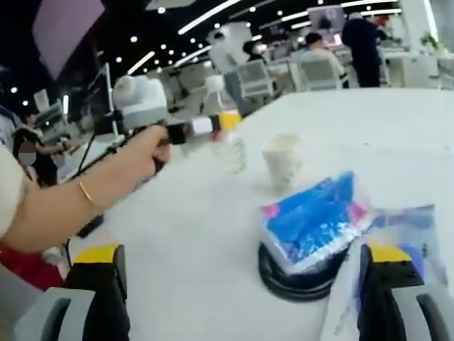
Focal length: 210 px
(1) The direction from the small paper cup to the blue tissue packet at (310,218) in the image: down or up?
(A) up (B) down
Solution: B
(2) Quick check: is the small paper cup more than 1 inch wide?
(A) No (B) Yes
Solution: B
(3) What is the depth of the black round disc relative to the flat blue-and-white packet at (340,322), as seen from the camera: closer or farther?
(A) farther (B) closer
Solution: A
